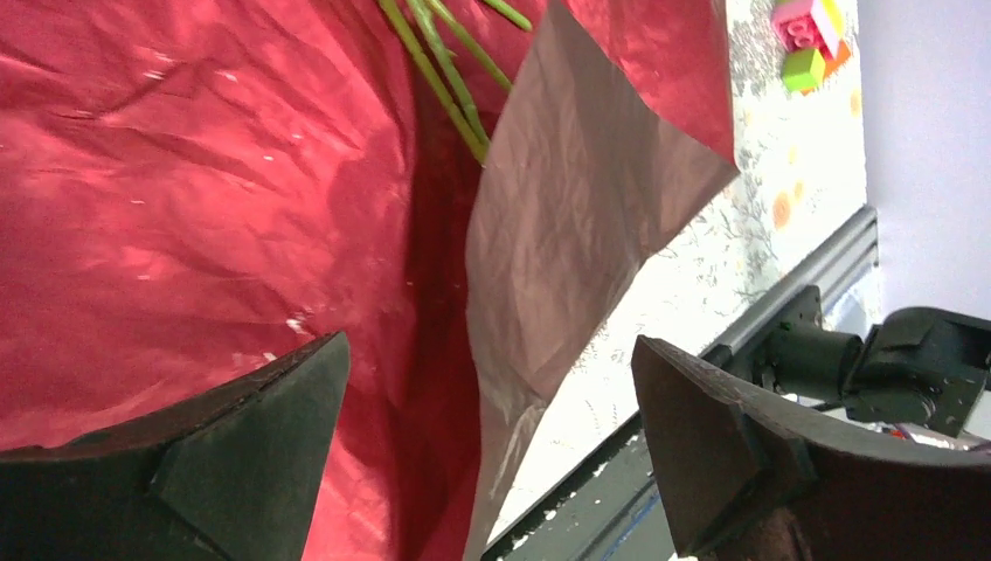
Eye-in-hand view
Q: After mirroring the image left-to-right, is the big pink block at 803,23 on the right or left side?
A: Left
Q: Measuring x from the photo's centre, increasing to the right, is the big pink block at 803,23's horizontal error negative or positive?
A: Positive
